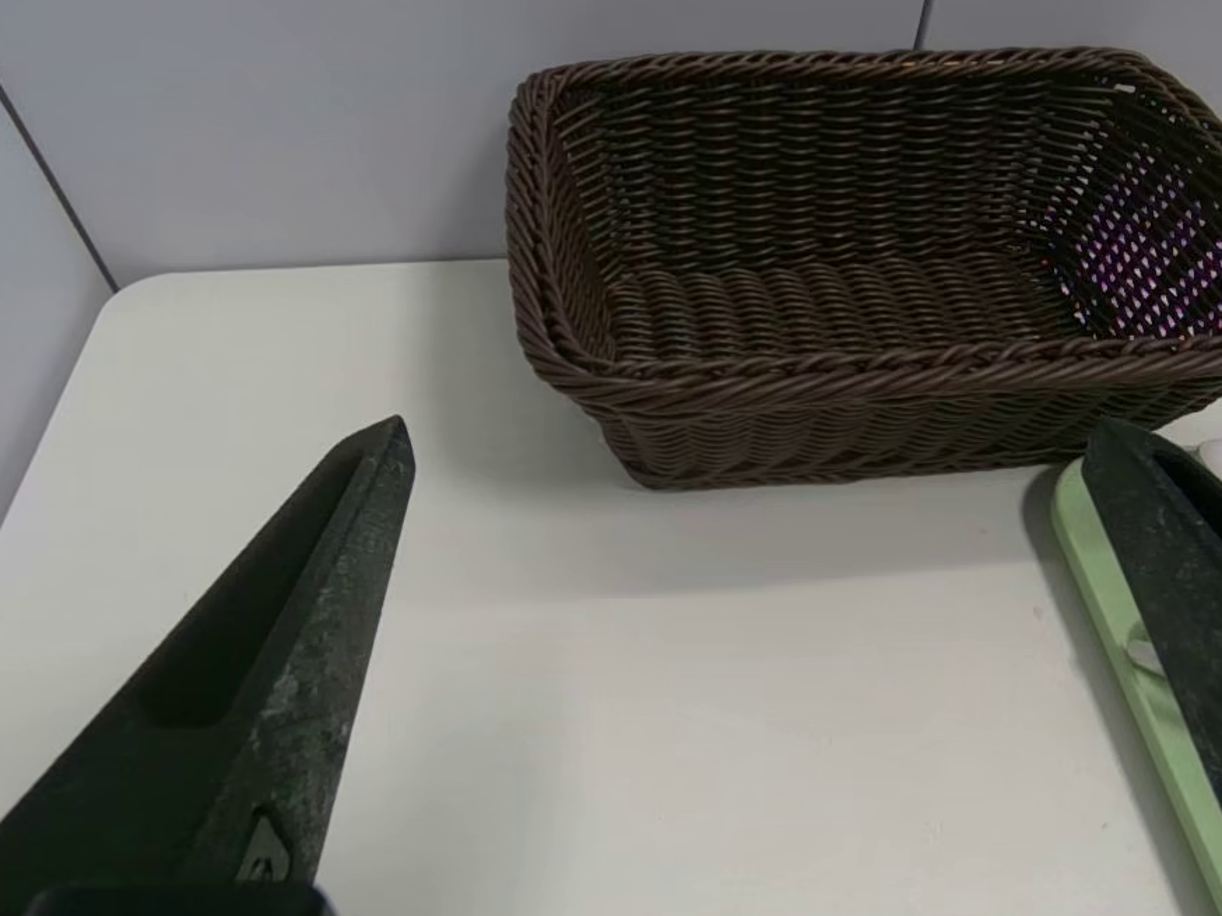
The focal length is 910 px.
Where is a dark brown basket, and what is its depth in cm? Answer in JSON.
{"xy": [899, 252], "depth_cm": 46.5}
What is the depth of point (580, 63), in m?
0.399
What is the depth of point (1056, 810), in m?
0.299
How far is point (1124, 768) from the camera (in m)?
0.308
